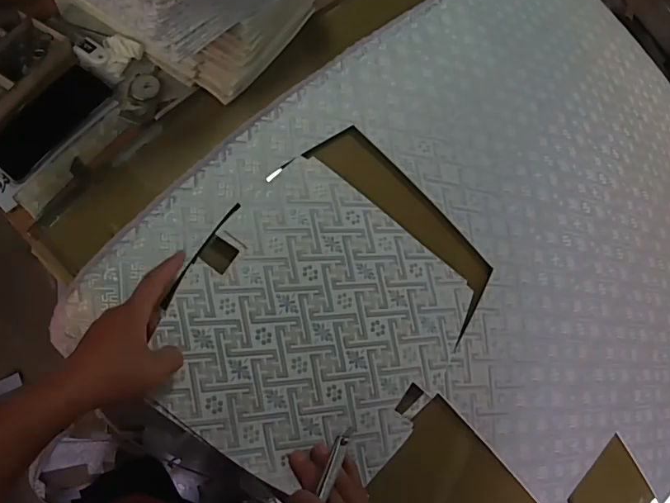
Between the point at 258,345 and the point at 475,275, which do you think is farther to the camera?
the point at 475,275

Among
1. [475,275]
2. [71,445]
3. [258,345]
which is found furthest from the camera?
[71,445]

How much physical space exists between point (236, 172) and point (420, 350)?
10.94 inches

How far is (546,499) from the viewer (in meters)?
0.557

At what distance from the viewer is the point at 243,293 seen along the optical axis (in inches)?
19.51

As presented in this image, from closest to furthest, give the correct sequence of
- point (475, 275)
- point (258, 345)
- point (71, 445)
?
point (258, 345) → point (475, 275) → point (71, 445)

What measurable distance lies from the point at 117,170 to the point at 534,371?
21.84 inches

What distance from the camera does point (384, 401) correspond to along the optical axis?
20.33 inches

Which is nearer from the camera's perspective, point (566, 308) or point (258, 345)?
point (258, 345)

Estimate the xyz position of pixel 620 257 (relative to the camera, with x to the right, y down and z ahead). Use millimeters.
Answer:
(461, -7, 722)

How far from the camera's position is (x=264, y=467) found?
44.5 cm

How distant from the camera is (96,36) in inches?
21.82

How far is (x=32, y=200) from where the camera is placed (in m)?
0.481

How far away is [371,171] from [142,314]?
32.4 centimetres

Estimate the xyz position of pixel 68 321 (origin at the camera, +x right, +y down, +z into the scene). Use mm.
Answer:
(-271, 67, 463)

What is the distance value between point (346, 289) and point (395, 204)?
0.126 metres

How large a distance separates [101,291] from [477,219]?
0.451 metres

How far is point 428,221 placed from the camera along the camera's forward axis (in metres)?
0.604

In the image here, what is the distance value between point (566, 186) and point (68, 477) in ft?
4.262

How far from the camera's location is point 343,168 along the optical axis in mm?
588

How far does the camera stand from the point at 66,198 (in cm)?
49.4

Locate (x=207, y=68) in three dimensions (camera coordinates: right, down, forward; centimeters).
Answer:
(-13.6, -21.1, 53.6)
